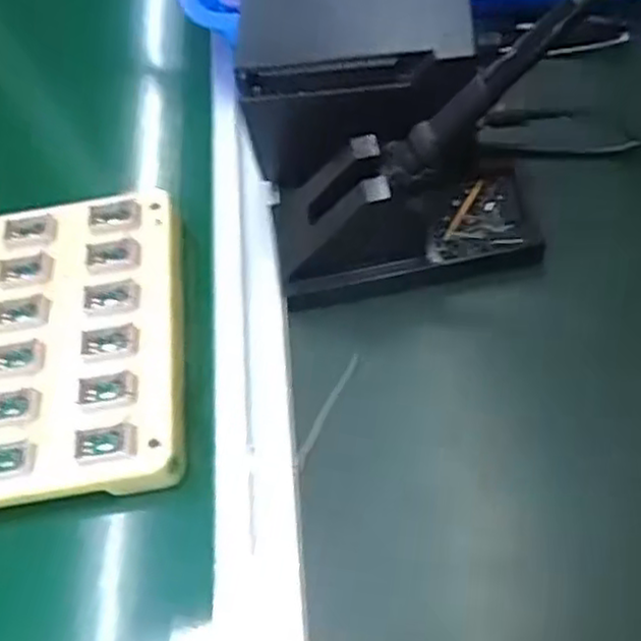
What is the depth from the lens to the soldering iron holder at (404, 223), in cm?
42.1
